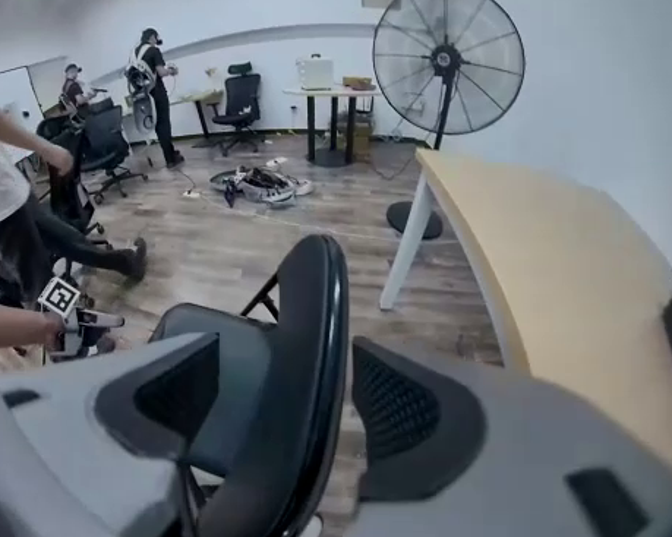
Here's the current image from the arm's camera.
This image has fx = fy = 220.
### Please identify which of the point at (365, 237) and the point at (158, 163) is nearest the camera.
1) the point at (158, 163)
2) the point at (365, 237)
2

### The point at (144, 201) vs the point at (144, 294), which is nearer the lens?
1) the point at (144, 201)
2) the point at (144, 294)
2

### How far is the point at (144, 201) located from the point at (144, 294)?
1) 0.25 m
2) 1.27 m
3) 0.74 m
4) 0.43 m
2

